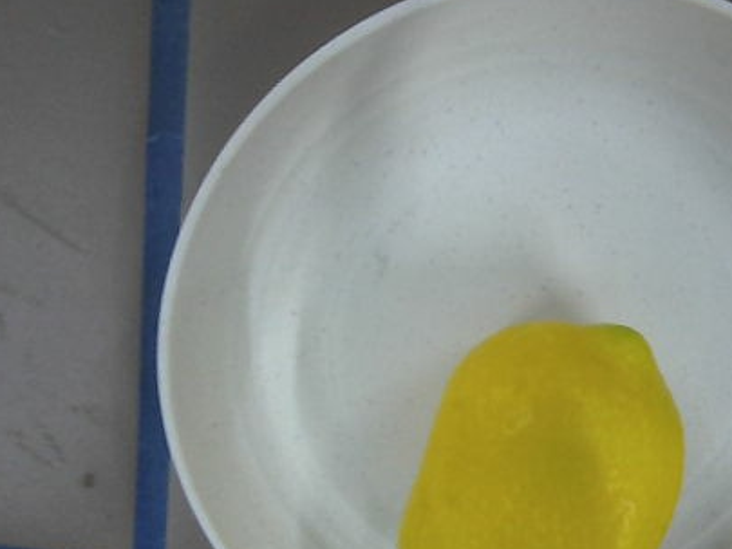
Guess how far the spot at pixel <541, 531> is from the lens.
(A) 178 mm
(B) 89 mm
A
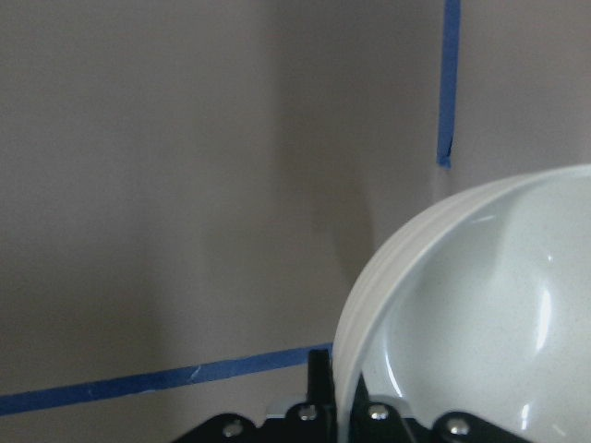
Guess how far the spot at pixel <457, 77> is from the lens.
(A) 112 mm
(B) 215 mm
B
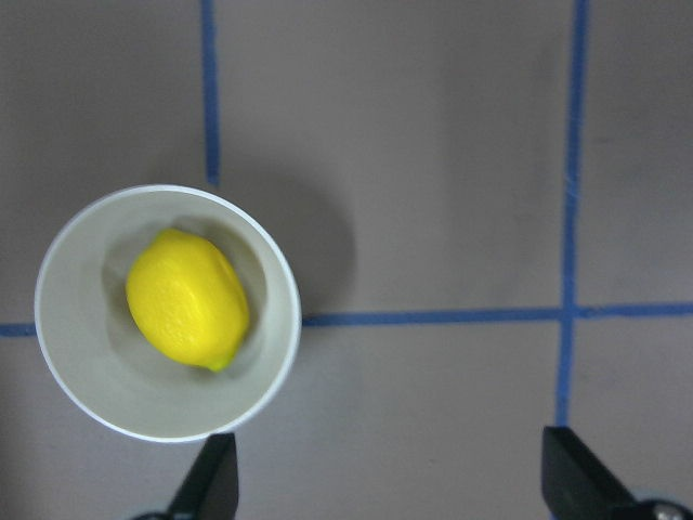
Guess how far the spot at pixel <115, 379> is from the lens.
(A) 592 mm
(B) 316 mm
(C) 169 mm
B
